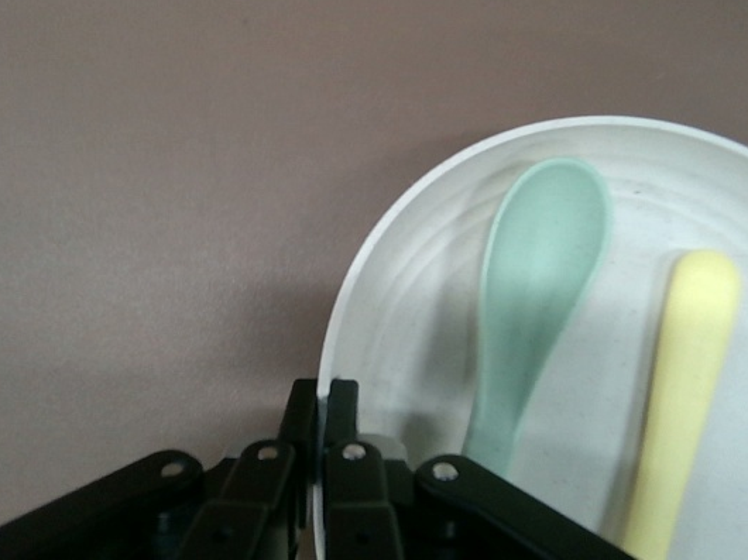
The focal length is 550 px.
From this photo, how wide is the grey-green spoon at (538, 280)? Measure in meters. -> roughly 0.03 m
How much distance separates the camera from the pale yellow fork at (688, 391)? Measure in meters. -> roughly 0.18 m
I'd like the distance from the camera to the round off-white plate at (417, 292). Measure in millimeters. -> roughly 181 mm
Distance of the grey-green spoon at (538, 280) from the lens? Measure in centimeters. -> roughly 18 cm
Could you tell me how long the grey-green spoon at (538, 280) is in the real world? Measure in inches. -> roughly 4 in
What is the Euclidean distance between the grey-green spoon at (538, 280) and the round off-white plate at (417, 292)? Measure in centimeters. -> roughly 4 cm
